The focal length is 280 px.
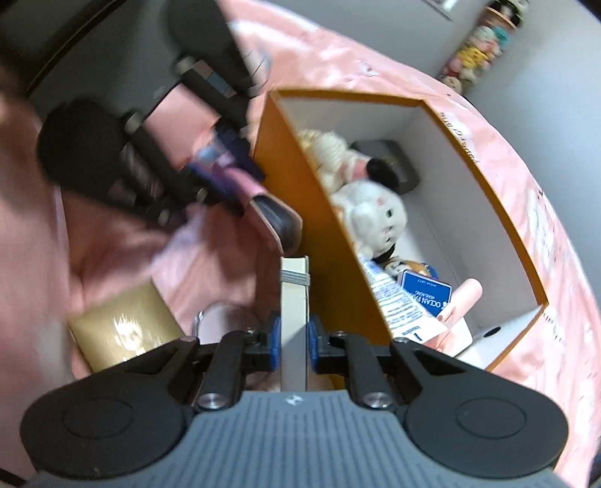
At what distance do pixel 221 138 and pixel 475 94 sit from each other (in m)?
2.360

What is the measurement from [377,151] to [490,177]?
410 mm

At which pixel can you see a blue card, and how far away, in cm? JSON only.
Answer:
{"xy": [425, 295], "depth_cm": 23.1}

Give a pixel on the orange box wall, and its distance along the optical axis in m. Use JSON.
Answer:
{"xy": [329, 262], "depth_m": 0.191}

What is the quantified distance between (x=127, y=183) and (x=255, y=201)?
3.42 inches

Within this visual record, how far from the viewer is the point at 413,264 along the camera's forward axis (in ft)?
0.858

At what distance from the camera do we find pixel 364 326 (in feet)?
0.546

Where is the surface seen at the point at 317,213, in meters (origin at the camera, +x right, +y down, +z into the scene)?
(0.014, -0.027, 0.194)

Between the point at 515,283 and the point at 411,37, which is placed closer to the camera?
the point at 515,283

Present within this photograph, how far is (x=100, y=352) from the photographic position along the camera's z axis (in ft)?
0.381

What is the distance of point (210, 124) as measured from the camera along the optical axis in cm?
29.9

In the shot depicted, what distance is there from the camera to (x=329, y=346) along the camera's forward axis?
98 millimetres

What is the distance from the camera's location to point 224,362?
73 millimetres

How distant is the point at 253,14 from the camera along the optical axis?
37.3 centimetres

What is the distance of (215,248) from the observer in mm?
227

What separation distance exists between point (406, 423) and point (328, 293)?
0.153m

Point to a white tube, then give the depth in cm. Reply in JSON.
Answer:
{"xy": [398, 308], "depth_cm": 19.3}

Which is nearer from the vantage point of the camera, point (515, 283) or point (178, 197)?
point (178, 197)

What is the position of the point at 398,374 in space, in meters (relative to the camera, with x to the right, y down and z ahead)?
(0.030, 0.036, 0.073)

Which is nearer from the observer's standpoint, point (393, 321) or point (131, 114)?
point (131, 114)
